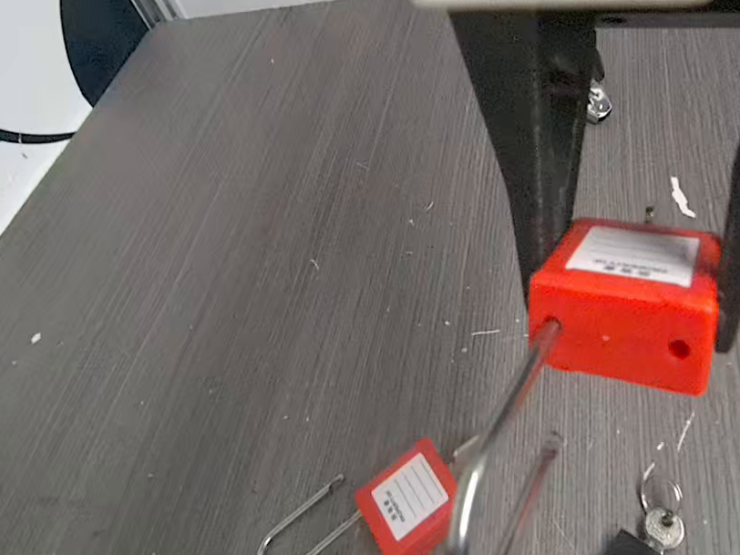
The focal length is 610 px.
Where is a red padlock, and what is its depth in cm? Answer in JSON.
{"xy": [624, 283], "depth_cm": 13.1}
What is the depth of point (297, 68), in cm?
58.8
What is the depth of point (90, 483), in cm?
36.3
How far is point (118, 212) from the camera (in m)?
0.515
